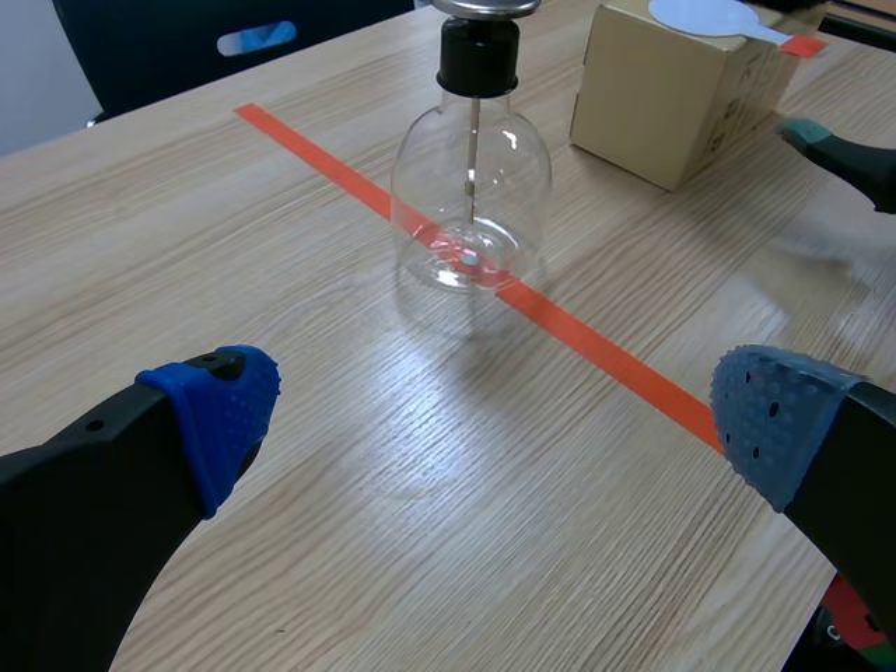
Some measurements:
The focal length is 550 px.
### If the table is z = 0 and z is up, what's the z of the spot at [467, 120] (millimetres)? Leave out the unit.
100

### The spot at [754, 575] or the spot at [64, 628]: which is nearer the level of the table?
spot at [754, 575]

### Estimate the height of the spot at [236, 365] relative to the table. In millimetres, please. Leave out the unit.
165

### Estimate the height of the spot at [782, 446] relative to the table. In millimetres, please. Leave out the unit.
163

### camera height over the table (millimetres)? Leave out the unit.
241

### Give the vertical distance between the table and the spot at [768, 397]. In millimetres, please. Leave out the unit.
166

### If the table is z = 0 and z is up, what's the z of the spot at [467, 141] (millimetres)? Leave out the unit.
91

